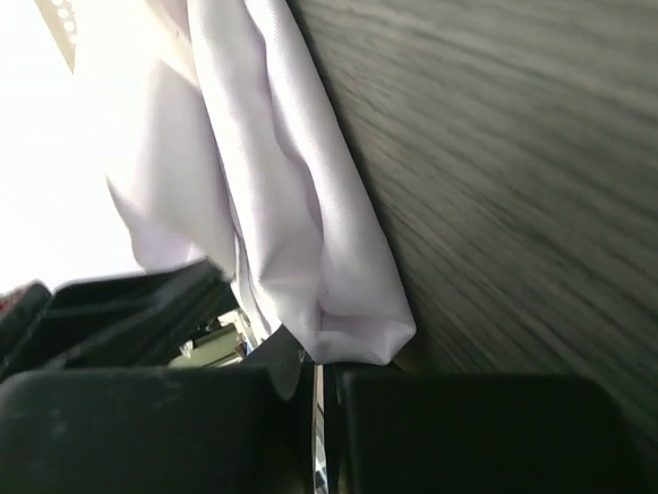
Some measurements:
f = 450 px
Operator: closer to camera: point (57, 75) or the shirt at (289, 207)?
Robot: The shirt at (289, 207)
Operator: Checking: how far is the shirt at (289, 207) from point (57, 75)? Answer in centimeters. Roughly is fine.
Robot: 71cm
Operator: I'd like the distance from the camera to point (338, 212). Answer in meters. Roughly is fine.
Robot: 0.09m
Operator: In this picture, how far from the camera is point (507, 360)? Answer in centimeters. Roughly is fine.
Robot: 7cm
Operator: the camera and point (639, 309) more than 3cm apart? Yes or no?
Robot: Yes
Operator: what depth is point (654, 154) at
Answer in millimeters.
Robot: 35mm
